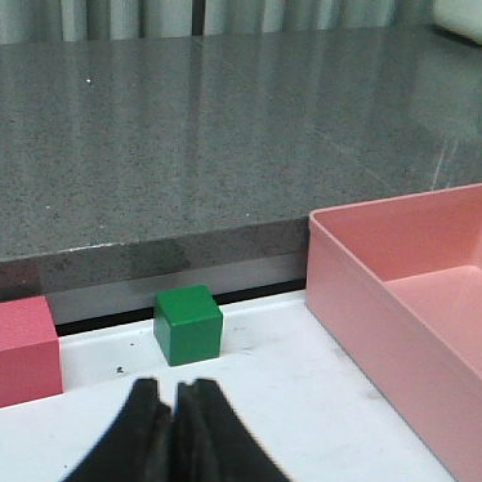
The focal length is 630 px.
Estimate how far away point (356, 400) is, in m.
0.529
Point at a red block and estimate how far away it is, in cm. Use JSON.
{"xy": [17, 335], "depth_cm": 49.7}
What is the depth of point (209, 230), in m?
0.574
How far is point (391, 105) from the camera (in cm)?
87.8
